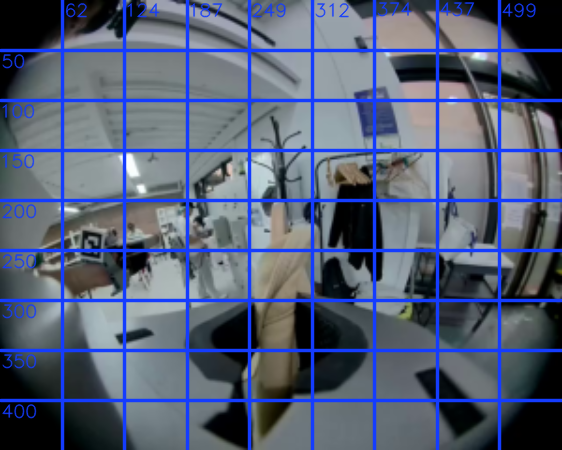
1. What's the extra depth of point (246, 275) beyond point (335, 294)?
2.5 feet
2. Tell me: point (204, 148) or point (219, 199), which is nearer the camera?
point (219, 199)
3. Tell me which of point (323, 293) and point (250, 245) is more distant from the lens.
point (250, 245)
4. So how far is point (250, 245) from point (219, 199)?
3.1 feet
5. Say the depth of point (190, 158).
9.0 feet
